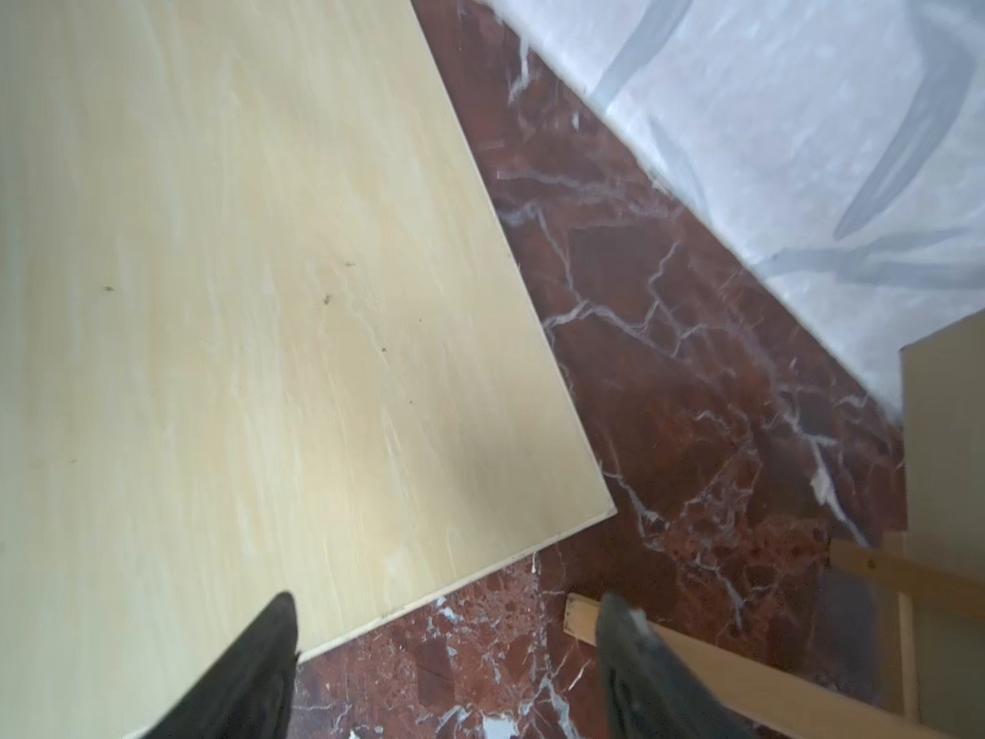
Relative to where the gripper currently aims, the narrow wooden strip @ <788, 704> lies 0.137 m right and 0.097 m down.
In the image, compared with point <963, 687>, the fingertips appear higher.
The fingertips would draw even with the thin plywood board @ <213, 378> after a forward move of 0.112 m.
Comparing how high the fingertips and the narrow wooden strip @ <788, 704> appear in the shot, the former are higher.
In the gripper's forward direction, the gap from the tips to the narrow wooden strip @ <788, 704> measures 0.032 m.
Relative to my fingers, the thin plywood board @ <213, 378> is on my left.
